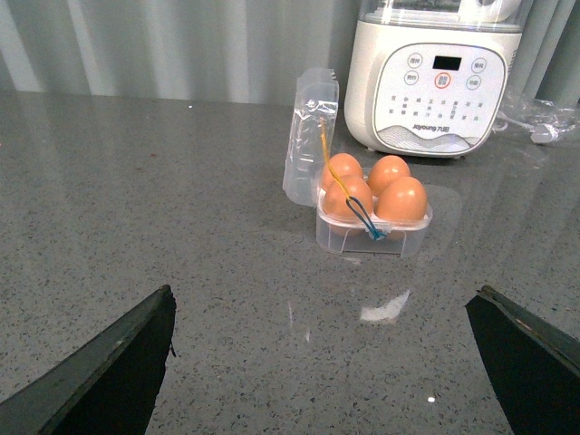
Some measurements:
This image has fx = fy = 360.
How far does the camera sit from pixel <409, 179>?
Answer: Approximately 30.7 centimeters.
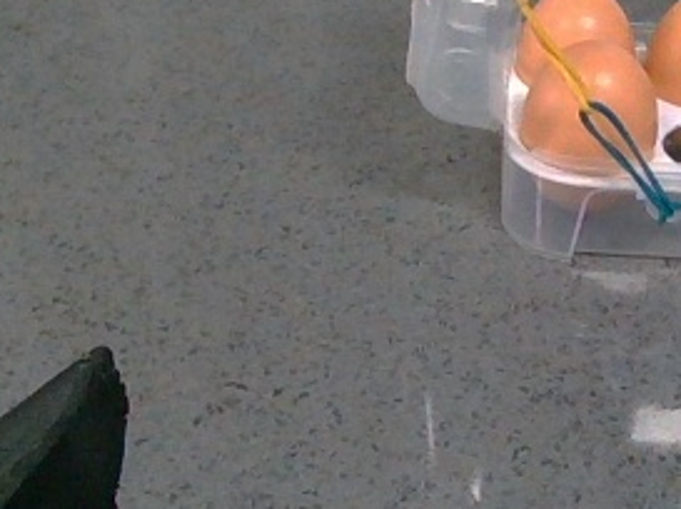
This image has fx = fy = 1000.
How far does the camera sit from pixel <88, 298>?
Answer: Approximately 30.1 centimeters.
